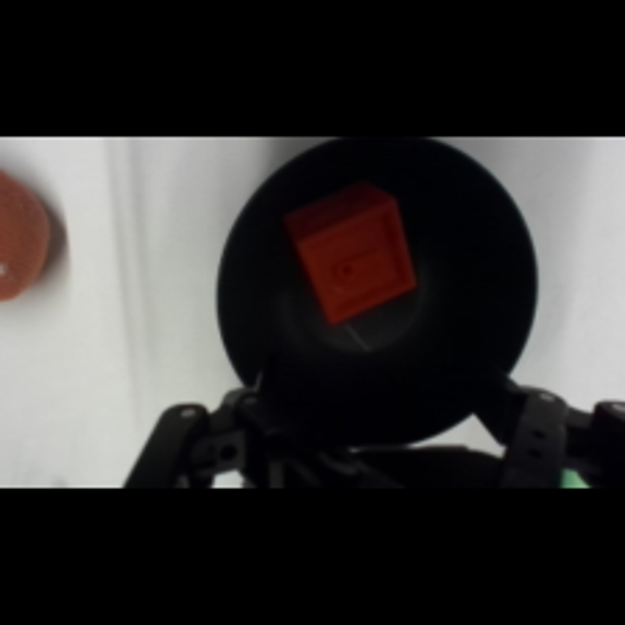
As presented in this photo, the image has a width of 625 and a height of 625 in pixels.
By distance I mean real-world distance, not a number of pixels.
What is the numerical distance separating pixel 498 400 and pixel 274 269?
0.520ft

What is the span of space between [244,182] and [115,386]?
0.597 ft

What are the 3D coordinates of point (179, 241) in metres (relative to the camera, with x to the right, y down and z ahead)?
(-0.095, -0.054, 0.240)

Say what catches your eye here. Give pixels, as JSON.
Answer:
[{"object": "small matte black bowl", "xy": [378, 280]}]

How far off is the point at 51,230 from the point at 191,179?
10.6 cm

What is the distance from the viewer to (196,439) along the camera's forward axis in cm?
9.5

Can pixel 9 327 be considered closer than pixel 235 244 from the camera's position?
No

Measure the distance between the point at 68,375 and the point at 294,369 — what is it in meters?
0.176

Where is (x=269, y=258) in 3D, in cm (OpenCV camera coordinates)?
(-2.9, -3.9, 22.5)

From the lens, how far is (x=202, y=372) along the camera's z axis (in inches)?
10.19

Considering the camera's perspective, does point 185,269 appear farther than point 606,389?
No

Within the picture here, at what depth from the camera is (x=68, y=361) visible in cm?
25.5

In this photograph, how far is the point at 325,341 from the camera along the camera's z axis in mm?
253

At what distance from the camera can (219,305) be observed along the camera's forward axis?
0.606 ft

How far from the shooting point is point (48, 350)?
0.253 m

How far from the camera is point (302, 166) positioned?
17.9 centimetres

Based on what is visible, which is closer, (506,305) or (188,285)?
(506,305)

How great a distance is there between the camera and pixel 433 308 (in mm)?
246
